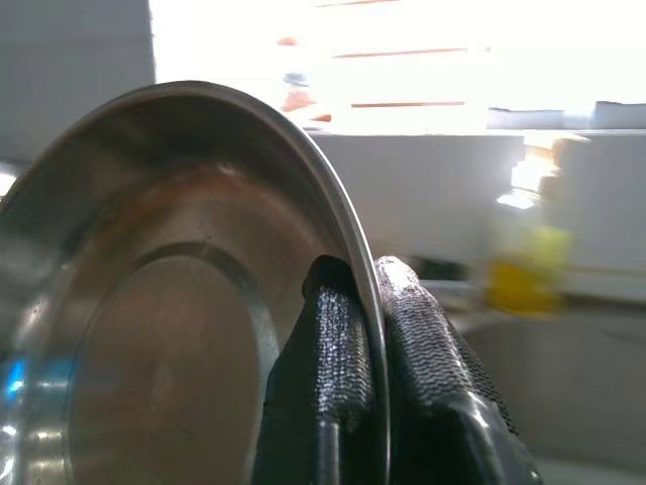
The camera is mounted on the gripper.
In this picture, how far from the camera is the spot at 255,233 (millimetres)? 139
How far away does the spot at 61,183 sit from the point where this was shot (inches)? 6.2
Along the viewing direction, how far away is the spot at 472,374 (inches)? 2.4
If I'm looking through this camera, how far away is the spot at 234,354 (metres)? 0.131
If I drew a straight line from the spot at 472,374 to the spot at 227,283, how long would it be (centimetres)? 9.8
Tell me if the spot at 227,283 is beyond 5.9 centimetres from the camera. Yes
